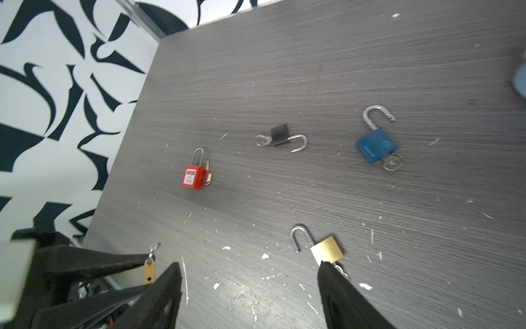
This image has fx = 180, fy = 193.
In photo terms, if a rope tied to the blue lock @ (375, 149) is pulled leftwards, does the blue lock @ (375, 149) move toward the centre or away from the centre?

Toward the centre

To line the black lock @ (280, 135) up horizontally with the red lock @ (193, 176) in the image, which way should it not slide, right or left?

Right

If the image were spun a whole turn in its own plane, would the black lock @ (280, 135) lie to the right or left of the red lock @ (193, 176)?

Right

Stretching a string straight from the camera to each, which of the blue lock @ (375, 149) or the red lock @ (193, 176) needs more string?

The red lock

